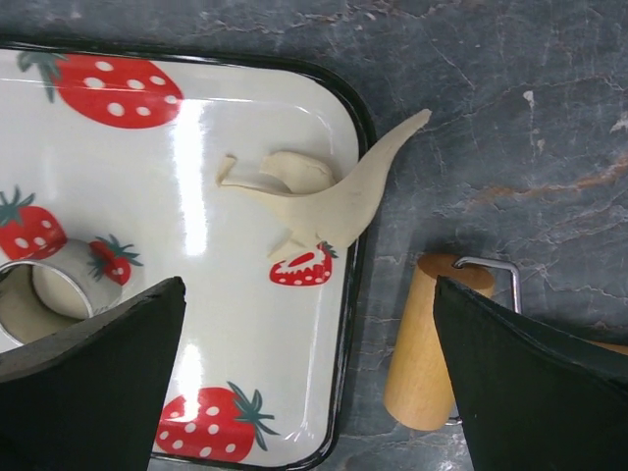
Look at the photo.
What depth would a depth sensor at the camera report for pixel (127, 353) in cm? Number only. 10.2
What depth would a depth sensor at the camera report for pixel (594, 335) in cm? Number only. 25.0
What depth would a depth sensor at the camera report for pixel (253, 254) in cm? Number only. 24.4
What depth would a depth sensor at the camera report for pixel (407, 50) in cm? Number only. 20.1
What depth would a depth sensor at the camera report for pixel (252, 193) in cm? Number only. 23.0
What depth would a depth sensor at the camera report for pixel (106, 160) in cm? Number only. 23.0
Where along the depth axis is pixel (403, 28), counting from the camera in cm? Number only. 19.8
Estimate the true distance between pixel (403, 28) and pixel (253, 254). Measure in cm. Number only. 14.0
